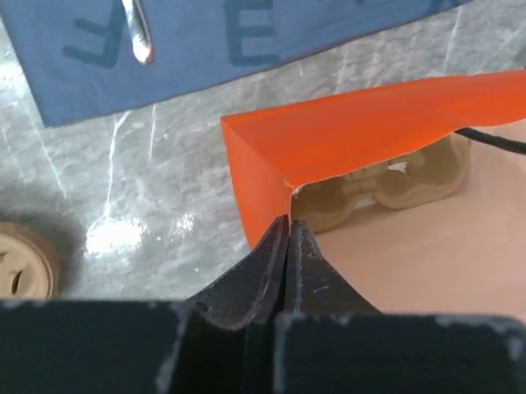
[request] To move the view from the brown cup carrier at (4, 261) over to the fork at (148, 50), should the camera pan left or right?
[reply] Right
[request] Is the gripper's right side, from the camera's view, the side facing the brown cup carrier at (4, 261)?
[reply] No
